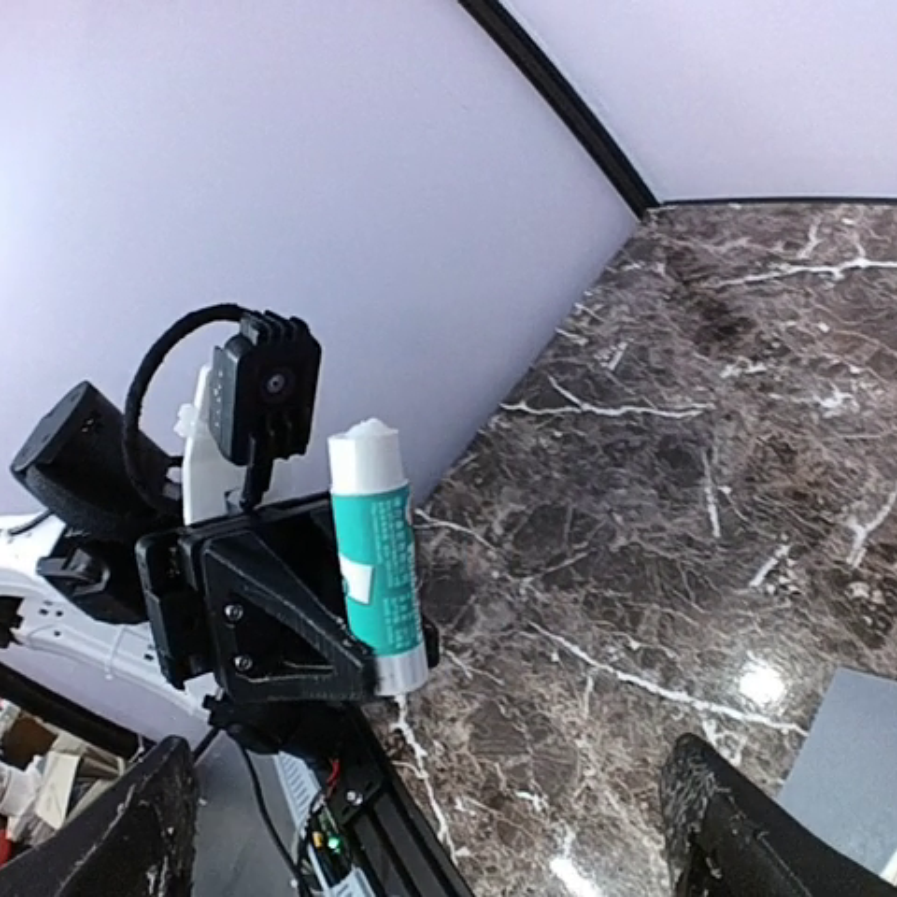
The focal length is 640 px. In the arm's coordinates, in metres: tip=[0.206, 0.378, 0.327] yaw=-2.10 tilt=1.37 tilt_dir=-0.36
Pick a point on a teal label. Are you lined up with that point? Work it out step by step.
Teal label: at (376, 542)
Going straight down, the gripper lands at: (808, 882)
Error right in the image ≈ -0.037 m
Error up in the image ≈ 0.086 m
Image right, in the arm's axes = (cos(yaw), sin(yaw)) = (cos(-2.10), sin(-2.10)) = (-0.505, -0.863)
Image up, in the arm's axes = (-sin(yaw), cos(yaw)) = (0.863, -0.505)
Move = error right * image right + error up * image up = -0.037 * (-0.505, -0.863) + 0.086 * (0.863, -0.505) = (0.093, -0.011) m
New position = tip + move = (0.206, 0.378) + (0.093, -0.011) = (0.299, 0.367) m
Distance to move = sqrt(0.093^2 + (-0.011)^2) = 0.094 m
Lined up (within 0.02 m)? 0.094 >= 0.02, so no
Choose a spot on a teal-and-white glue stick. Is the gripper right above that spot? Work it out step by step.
Teal-and-white glue stick: at (372, 494)
Going straight down, the gripper lands at: (808, 882)
Error right in the image ≈ -0.030 m
Error up in the image ≈ 0.093 m
Image right, in the arm's axes = (cos(yaw), sin(yaw)) = (cos(-2.10), sin(-2.10)) = (-0.505, -0.863)
Image up, in the arm's axes = (-sin(yaw), cos(yaw)) = (0.863, -0.505)
Move = error right * image right + error up * image up = -0.030 * (-0.505, -0.863) + 0.093 * (0.863, -0.505) = (0.095, -0.021) m
New position = tip + move = (0.206, 0.378) + (0.095, -0.021) = (0.301, 0.357) m
Distance to move = sqrt(0.095^2 + (-0.021)^2) = 0.097 m
Lined up (within 0.02 m)? 0.097 >= 0.02, so no
